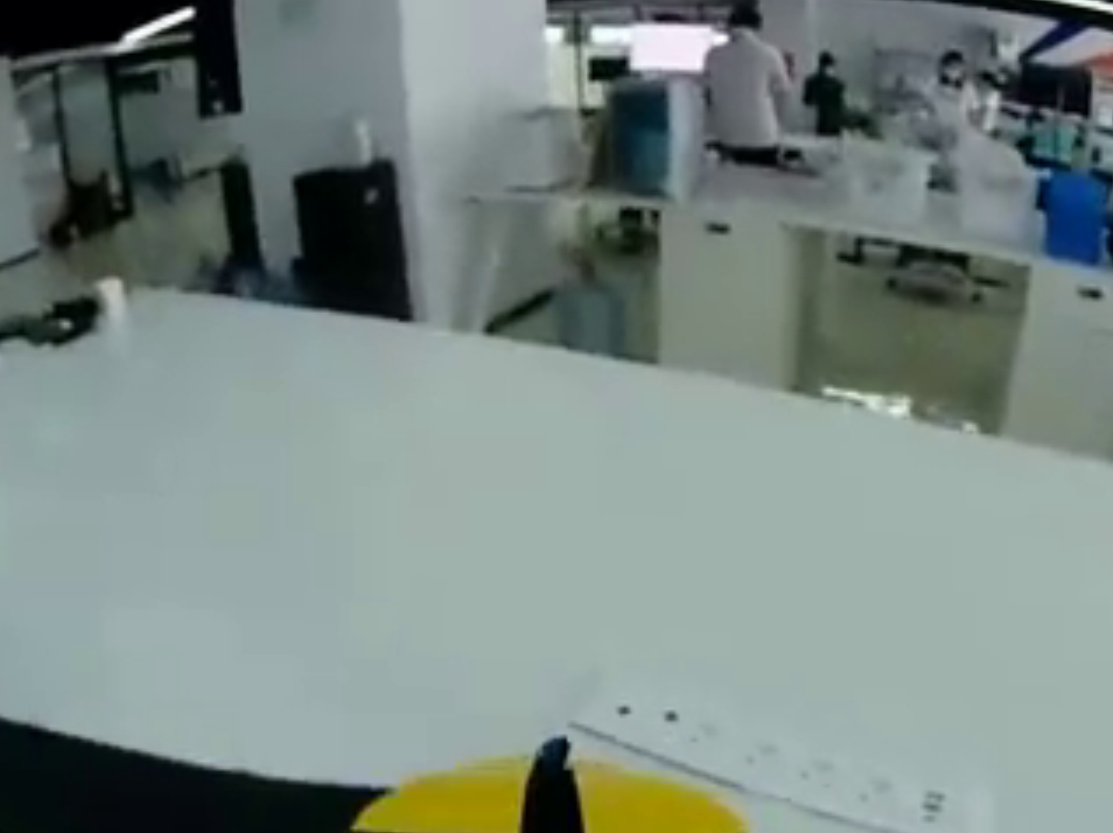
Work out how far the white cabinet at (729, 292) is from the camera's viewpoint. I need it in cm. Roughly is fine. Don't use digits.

Two hundred twenty-nine centimetres.

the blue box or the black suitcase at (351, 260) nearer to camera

The blue box.

